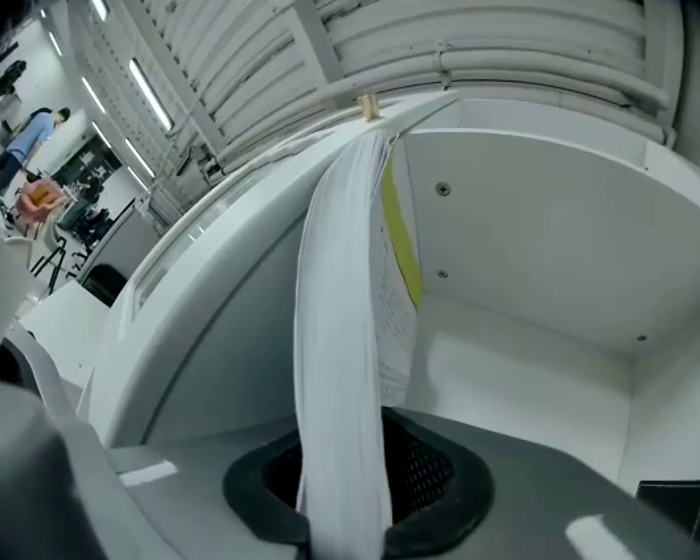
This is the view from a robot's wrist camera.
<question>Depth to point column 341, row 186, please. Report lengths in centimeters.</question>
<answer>9.8 centimetres</answer>
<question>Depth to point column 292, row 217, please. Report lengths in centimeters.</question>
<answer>9.8 centimetres</answer>
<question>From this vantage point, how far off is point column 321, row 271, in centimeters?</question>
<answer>7.6 centimetres</answer>
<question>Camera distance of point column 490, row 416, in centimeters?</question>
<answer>17.8 centimetres</answer>
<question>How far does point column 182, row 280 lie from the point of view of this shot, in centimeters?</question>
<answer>8.4 centimetres</answer>
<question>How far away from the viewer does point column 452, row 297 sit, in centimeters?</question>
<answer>29.8 centimetres</answer>
